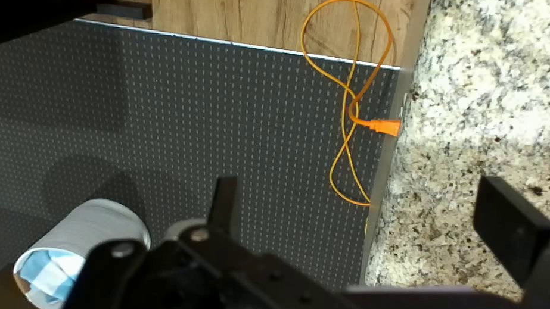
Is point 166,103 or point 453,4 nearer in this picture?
point 453,4

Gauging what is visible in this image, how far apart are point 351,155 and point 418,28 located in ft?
3.394

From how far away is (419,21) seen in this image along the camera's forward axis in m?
0.399

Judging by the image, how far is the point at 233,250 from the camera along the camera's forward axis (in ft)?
0.353

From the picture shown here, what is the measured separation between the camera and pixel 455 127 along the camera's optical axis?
1.336 feet

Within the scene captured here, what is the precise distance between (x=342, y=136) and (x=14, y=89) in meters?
1.222

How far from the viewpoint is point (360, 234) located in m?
1.557

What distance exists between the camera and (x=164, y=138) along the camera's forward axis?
5.156 feet

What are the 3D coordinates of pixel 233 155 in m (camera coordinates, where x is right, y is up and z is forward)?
(-0.144, -0.002, 1.529)

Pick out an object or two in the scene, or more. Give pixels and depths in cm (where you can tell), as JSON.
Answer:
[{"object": "orange cord", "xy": [385, 127]}, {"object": "bin", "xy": [90, 228], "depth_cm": 162.4}]

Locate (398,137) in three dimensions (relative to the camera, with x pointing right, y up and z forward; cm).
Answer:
(12.3, 1.7, 43.5)

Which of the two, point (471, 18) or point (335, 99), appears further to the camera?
point (335, 99)

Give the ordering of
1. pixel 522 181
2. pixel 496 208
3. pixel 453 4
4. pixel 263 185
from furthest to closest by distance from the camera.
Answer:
pixel 263 185
pixel 522 181
pixel 453 4
pixel 496 208

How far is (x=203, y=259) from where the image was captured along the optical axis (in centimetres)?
10.5

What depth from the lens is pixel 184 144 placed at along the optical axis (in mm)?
1562

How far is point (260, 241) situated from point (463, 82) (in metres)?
1.381

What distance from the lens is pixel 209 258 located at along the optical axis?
0.106 m

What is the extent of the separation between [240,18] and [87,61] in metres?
0.576
